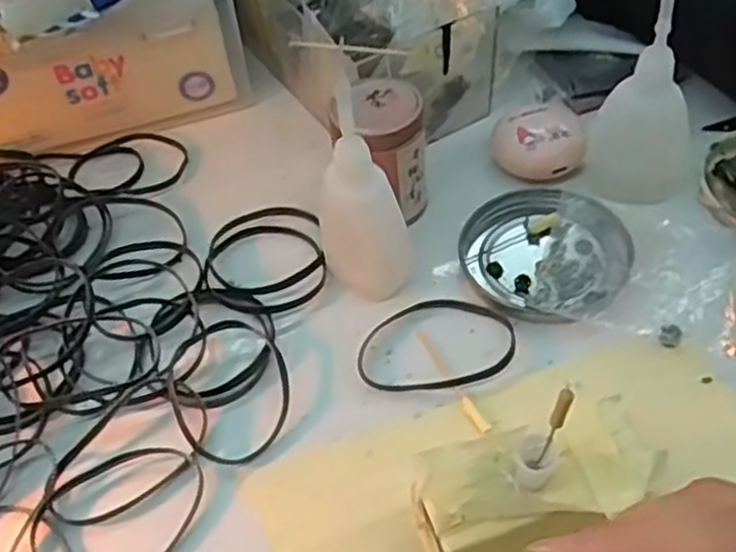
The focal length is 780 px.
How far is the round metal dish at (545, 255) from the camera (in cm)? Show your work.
Endpoints: (457, 255), (633, 255)
True span: about 8.4 cm
Span in the image = 633 - 457 = 176 px
Depth = focal length * true span / span in the image = 780 * 8.4 / 176 = 37.2 cm
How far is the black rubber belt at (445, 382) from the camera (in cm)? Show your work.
Endpoints: (357, 352), (516, 344)
True span: about 7.1 cm
Span in the image = sqrt((516 - 357)^2 + (352 - 344)^2) = 159 px
Depth = focal length * true span / span in the image = 780 * 7.1 / 159 = 34.8 cm
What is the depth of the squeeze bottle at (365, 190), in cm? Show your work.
Endpoints: (340, 78), (388, 298)
True span: about 9.8 cm
Span in the image = sqrt((388 - 340)^2 + (298 - 78)^2) = 225 px
Depth = focal length * true span / span in the image = 780 * 9.8 / 225 = 34.0 cm
